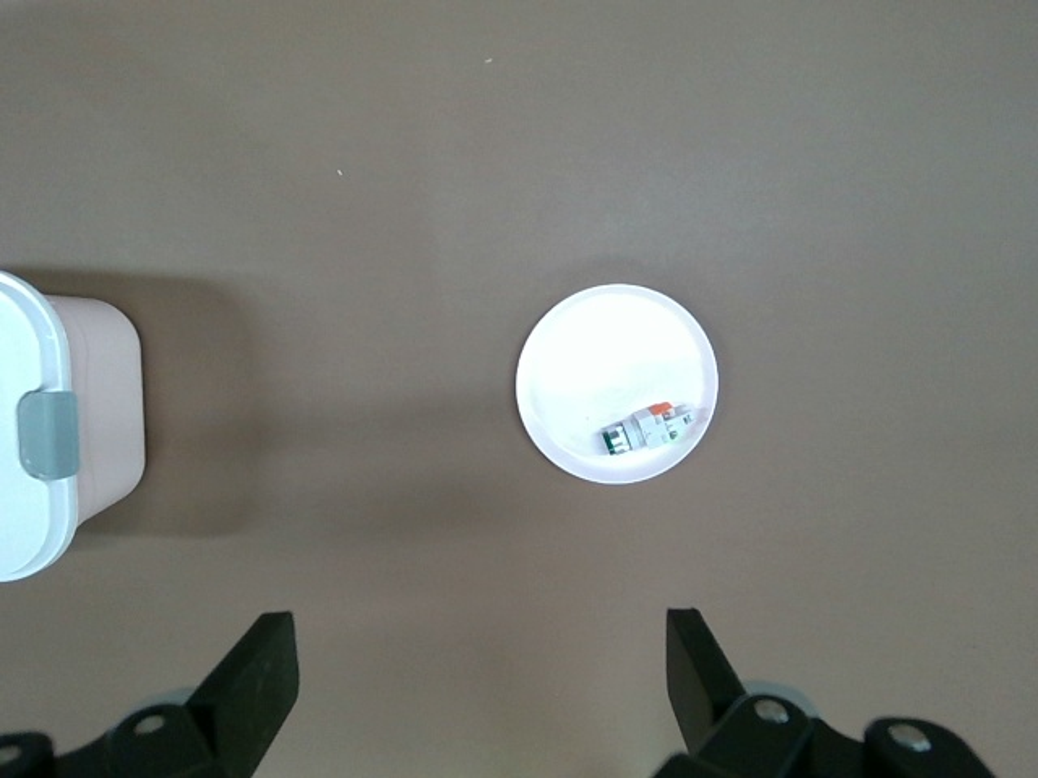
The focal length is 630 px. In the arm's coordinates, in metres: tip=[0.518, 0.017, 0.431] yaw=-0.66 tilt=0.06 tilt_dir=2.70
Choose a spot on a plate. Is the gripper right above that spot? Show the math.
Plate: at (618, 349)
Where the gripper would land: (532, 396)
Error right in the picture ≈ 0.080 m
Error up in the picture ≈ 0.043 m
Picture right, in the arm's axes = (cos(yaw), sin(yaw)) = (cos(-0.66), sin(-0.66)) = (0.790, -0.613)
Picture up, in the arm's axes = (-sin(yaw), cos(yaw)) = (0.613, 0.790)
Move = error right · picture right + error up · picture up = 0.080 · (0.790, -0.613) + 0.043 · (0.613, 0.790) = (0.090, -0.015) m
New position = tip + move = (0.518, 0.017) + (0.090, -0.015) = (0.608, 0.002) m
Distance to move = √(0.090² + (-0.015)²) = 0.091 m
Lined up (within 0.02 m)? 0.091 ≥ 0.02, so no
